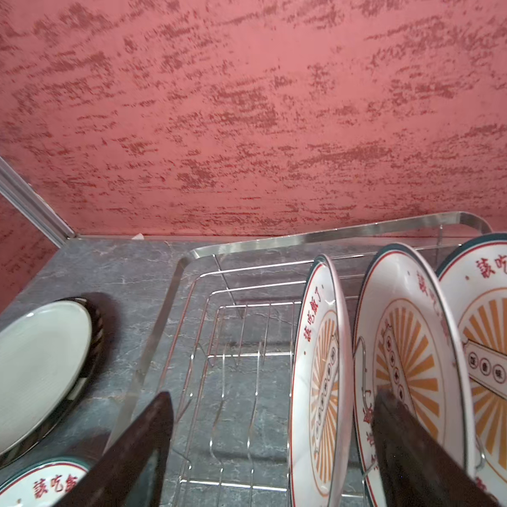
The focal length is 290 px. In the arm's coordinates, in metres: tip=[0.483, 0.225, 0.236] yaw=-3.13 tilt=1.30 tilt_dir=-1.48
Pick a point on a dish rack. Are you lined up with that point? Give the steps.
Dish rack: at (219, 347)
Going straight down, the gripper lands at: (324, 485)
Error right in the image ≈ -0.126 m
Error up in the image ≈ 0.152 m
Image right, in the arm's axes = (cos(yaw), sin(yaw)) = (cos(-3.13), sin(-3.13)) = (-1.000, -0.012)
Image up, in the arm's axes = (-sin(yaw), cos(yaw)) = (0.012, -1.000)
Move = error right · image right + error up · image up = -0.126 · (-1.000, -0.012) + 0.152 · (0.012, -1.000) = (0.128, -0.150) m
Target = tip + move = (0.483, 0.225) + (0.128, -0.150) = (0.611, 0.075) m
Length of the move = √(0.128² + (-0.150)²) = 0.197 m
Lined up (within 0.02 m)? 0.197 ≥ 0.02, so no
